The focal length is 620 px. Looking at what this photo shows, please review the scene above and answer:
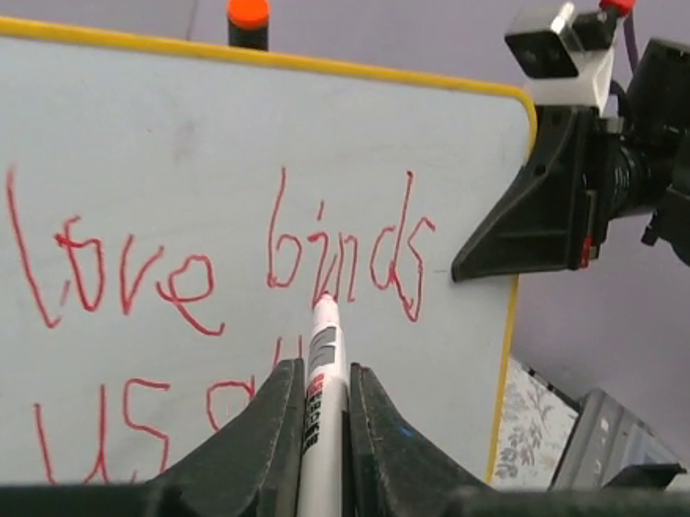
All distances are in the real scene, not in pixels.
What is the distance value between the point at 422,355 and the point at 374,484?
296 millimetres

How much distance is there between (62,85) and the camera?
230mm

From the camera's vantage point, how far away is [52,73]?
0.745 ft

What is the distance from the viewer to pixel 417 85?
32.8 cm

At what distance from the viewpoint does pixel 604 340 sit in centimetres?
76.7

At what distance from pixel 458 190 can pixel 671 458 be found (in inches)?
23.99

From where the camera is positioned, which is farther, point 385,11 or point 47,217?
point 385,11

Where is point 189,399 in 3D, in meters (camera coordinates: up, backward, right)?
(-0.066, -0.283, -0.073)

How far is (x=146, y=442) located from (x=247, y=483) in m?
0.220

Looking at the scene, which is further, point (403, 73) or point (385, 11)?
point (385, 11)

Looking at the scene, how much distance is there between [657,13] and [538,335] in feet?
1.292

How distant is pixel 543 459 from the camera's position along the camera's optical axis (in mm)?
671

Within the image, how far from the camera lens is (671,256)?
0.691m

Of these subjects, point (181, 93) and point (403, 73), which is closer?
point (181, 93)

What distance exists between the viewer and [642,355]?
751 mm

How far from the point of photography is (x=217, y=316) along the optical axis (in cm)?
28.4

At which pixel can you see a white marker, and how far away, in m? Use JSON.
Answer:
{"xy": [319, 439], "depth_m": 0.113}

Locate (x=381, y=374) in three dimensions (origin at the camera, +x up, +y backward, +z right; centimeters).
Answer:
(-6.7, -35.1, 2.1)
